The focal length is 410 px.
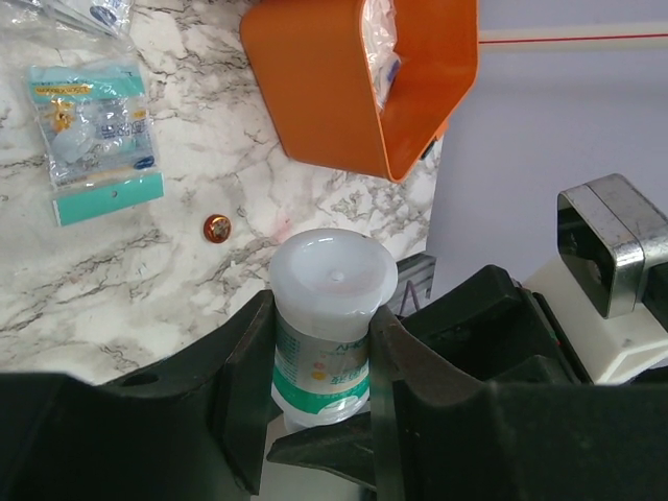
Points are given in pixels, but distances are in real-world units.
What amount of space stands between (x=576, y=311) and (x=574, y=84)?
24.51 inches

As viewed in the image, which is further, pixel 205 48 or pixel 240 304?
pixel 240 304

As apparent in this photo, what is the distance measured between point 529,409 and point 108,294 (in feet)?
1.080

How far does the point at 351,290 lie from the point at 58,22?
24.7cm

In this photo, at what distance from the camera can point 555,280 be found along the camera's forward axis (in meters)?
0.186

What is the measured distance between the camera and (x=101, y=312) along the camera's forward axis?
303 millimetres

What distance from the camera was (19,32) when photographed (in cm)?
22.4

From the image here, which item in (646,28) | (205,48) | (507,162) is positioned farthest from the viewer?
(507,162)

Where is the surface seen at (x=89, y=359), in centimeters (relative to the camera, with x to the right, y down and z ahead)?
(-18.6, 7.8, 30.3)

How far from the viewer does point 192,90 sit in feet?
1.042

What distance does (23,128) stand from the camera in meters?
0.236

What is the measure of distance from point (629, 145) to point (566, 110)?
10.9cm

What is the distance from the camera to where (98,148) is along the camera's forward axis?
0.259m

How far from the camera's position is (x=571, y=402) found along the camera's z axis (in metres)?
0.032

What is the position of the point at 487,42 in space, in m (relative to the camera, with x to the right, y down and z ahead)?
(0.256, -0.362, 0.687)

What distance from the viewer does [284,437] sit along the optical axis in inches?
7.09

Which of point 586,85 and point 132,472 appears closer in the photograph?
point 132,472

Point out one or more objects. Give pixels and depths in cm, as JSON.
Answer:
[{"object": "small copper disc", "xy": [217, 225], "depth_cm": 36.1}, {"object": "teal-edged sachet packet", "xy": [94, 136], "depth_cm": 25.4}]
